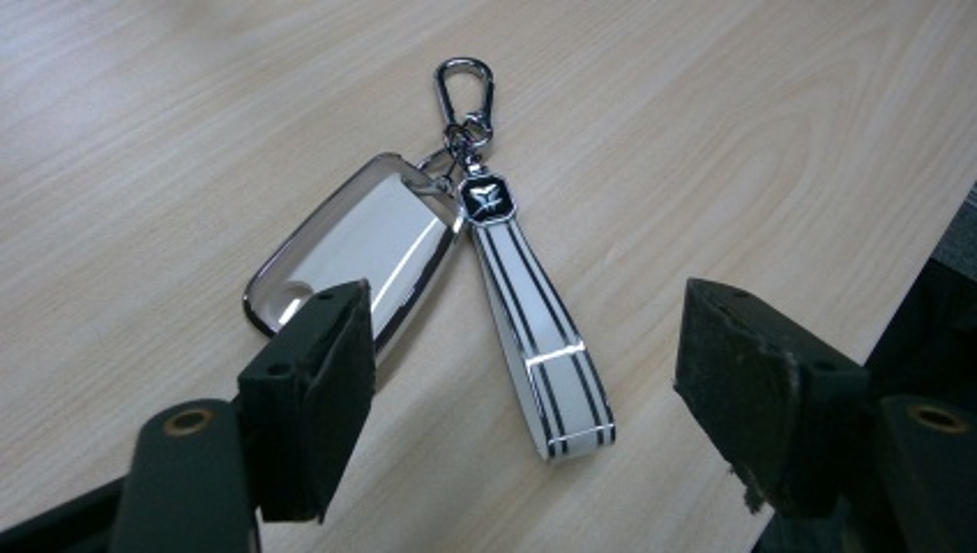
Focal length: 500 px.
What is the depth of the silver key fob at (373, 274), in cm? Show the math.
True size ~ 3.9 cm
Edge pixels: (304, 224), (416, 305)
Size in pixels = sqrt((416 - 304)**2 + (305 - 224)**2) = 138 px
Distance from the camera = focal length * true size / size in pixels = 500 * 3.9 / 138 = 14.1 cm
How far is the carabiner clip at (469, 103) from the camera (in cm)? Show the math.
True size ~ 1.8 cm
Edge pixels: (441, 103), (491, 103)
Size in pixels = 491 - 441 = 50 px
Distance from the camera = focal length * true size / size in pixels = 500 * 1.8 / 50 = 18.0 cm
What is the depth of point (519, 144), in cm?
17.7
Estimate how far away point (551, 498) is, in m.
0.127
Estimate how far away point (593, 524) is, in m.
0.125
